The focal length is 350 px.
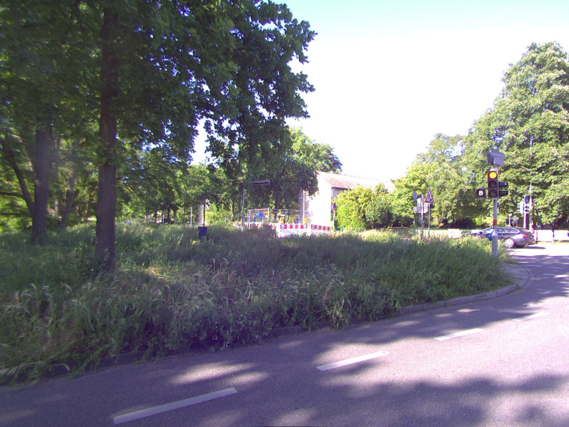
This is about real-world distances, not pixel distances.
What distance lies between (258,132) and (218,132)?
98 centimetres

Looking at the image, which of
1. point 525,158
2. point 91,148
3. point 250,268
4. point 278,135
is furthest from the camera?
point 525,158

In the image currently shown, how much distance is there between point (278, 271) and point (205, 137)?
3.40 m

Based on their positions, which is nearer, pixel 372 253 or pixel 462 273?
pixel 462 273

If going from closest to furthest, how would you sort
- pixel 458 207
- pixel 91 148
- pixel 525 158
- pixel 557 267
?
1. pixel 91 148
2. pixel 557 267
3. pixel 525 158
4. pixel 458 207

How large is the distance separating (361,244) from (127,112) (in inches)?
265

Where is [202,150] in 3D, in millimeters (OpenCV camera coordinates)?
(-1834, -1353, 7856)

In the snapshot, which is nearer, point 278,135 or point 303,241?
point 278,135

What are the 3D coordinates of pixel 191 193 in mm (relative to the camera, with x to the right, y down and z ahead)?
(-10495, -2213, 39978)

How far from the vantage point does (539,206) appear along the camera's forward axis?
28.2 metres

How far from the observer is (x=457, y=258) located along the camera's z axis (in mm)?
7732

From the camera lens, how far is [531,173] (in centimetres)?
2789

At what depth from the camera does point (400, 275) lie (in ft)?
21.2

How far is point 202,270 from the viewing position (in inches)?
260

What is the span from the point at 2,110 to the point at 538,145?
1321 inches

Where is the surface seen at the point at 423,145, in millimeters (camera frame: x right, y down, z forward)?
(23573, -11089, 58789)

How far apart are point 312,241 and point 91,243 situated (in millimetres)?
5017

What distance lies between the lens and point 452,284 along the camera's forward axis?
7.21 m

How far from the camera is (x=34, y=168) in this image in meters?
12.1

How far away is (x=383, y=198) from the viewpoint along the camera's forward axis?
45.0 metres

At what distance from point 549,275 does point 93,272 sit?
38.6 feet

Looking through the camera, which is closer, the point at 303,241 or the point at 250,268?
the point at 250,268

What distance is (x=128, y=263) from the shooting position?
7051mm
